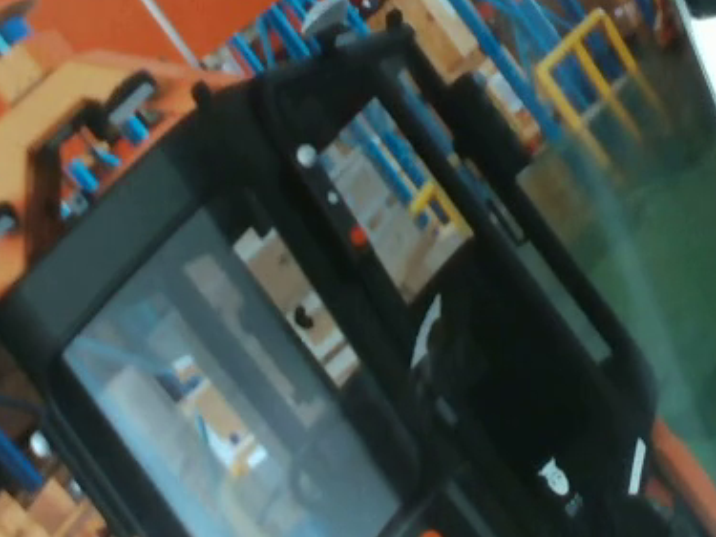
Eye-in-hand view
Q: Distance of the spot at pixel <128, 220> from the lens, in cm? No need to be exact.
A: About 15 centimetres from the camera.
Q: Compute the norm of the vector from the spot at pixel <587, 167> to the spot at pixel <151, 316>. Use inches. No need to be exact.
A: About 3 inches, straight-line.
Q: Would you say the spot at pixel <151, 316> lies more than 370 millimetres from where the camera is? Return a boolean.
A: false
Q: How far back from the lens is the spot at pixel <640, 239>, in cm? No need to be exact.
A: Depth: 20 centimetres.
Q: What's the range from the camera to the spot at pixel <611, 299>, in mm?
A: 195 millimetres, roughly.
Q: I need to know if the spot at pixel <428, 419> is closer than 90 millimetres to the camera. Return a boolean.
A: false
